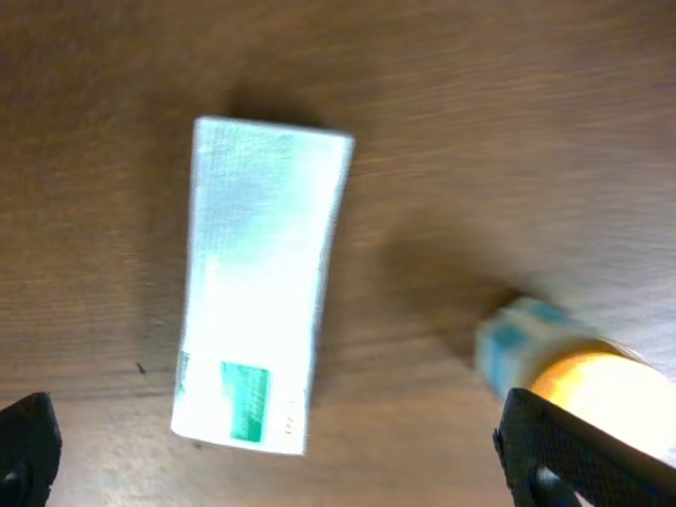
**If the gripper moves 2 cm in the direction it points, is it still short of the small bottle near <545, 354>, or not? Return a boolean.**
true

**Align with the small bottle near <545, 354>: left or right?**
right

